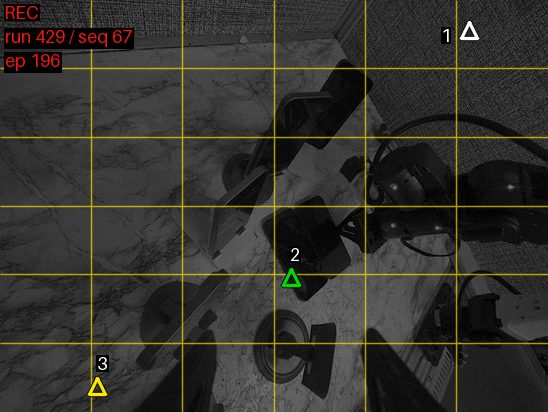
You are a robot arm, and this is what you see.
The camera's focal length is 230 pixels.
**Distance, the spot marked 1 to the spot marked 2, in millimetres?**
680 millimetres

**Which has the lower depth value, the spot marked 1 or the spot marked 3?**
the spot marked 3

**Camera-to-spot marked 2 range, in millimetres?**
387 millimetres

